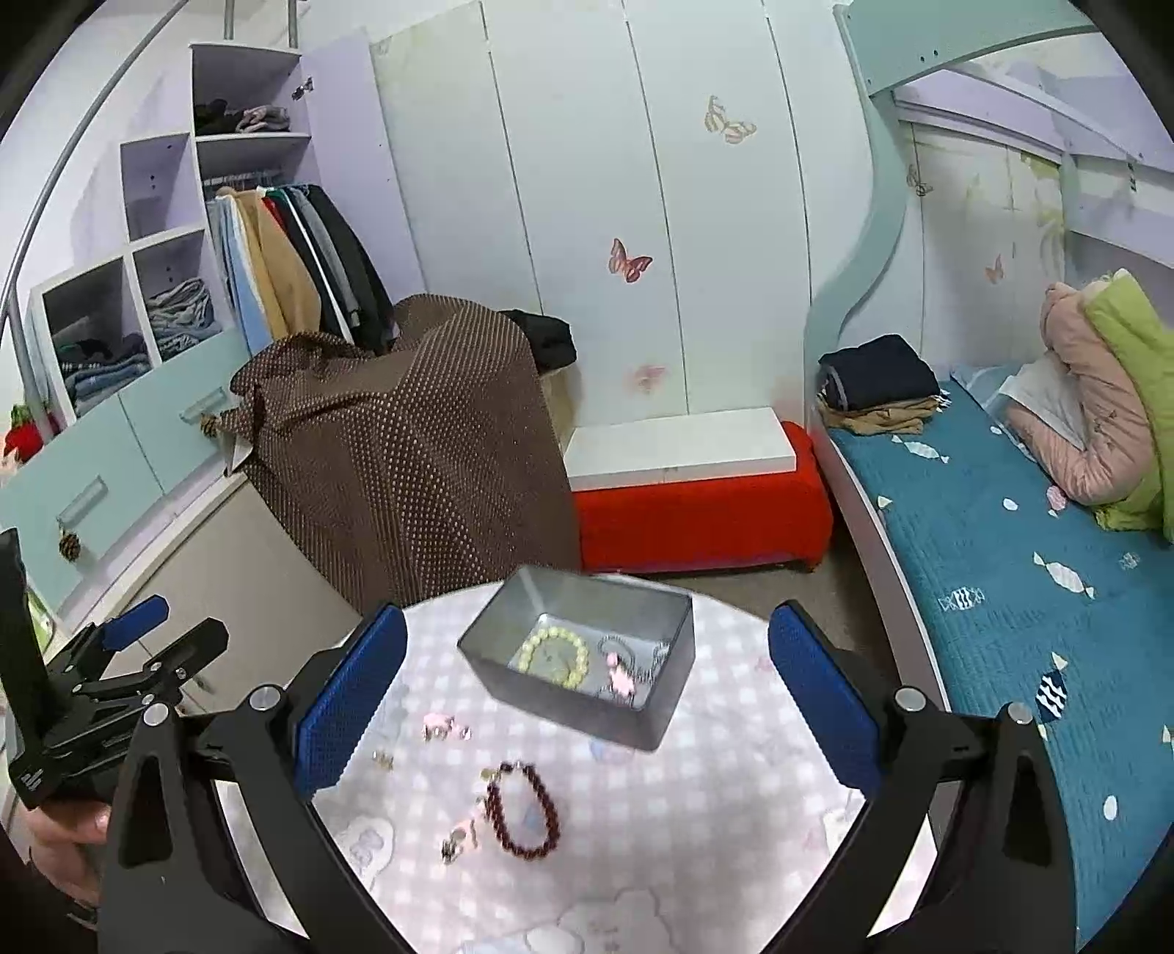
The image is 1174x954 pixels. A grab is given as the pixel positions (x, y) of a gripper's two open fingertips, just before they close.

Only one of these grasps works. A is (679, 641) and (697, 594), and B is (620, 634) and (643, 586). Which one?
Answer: B

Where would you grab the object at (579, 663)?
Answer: [[645, 658], [713, 670]]

